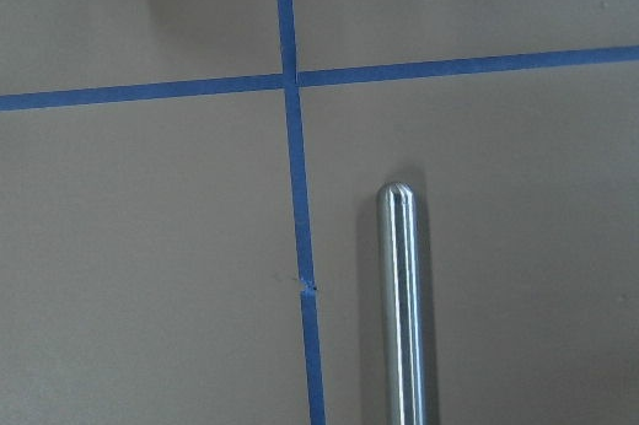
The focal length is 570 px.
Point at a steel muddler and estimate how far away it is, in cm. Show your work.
Pixel: (403, 321)
Edge pixels: (385, 321), (421, 319)
Size in pixels = √((421 − 385)² + (321 − 319)²) = 36 px
Real size ≈ 2.2 cm
Depth = focal length × real size ÷ size in pixels = 570 × 2.2 ÷ 36 = 34.8 cm
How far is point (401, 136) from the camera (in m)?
0.37
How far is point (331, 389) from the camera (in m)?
0.38
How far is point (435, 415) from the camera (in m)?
0.38
